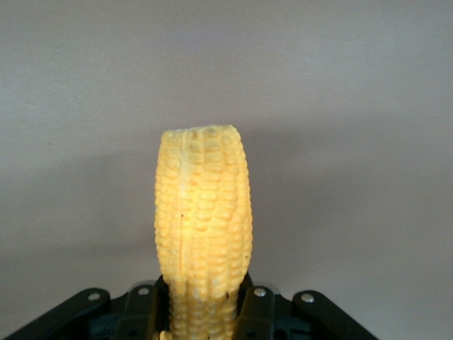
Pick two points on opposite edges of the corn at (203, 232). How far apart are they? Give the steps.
True size ≈ 4.5 cm
Opposite edges: (156, 232), (251, 232)
Apparent size = 251 − 156 = 95 px
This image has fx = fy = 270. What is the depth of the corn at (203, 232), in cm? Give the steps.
Depth = focal length × true size / apparent size = 270 × 4.5 / 95 = 12.8 cm
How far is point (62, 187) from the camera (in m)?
0.211
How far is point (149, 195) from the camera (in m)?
0.227
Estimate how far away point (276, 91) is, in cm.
23.3
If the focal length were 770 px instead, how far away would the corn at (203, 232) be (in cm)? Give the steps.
Depth = focal length × true size / apparent size = 770 × 4.5 / 95 = 36.5 cm
